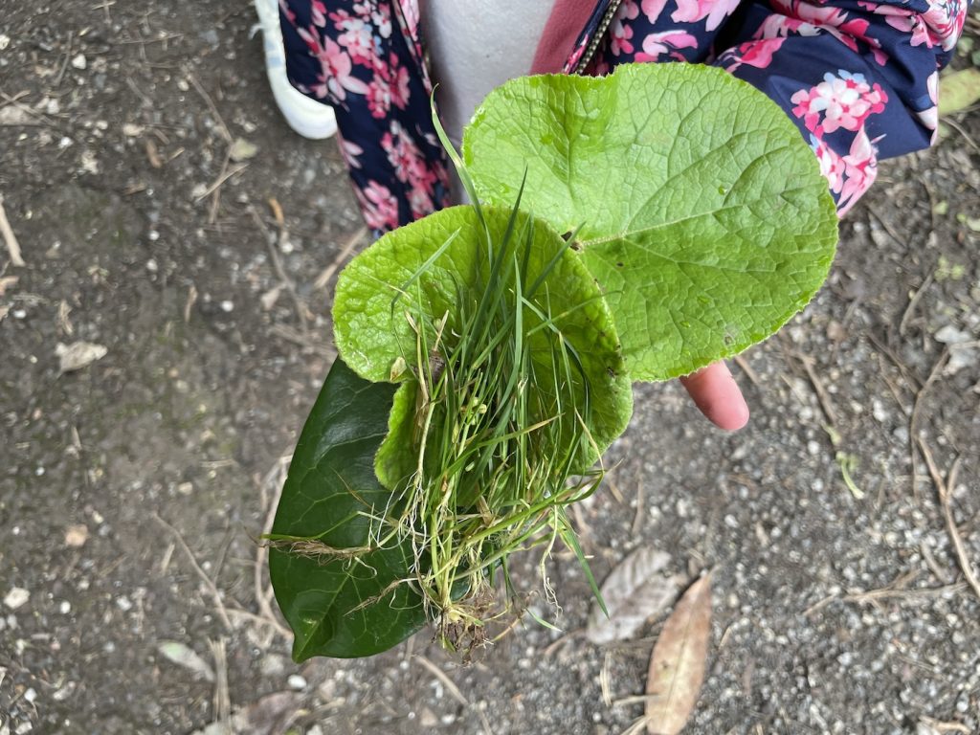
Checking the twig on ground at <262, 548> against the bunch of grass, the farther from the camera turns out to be the twig on ground.
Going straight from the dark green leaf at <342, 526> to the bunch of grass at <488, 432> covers 0.077 metres.
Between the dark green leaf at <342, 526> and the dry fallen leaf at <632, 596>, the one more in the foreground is the dark green leaf.
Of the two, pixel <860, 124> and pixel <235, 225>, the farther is pixel <235, 225>.
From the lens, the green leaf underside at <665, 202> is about 0.425 metres away.
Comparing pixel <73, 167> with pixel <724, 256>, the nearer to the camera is pixel <724, 256>.
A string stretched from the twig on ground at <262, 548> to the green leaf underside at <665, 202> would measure 0.485 metres.
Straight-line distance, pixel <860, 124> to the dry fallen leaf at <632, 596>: 0.451 metres.
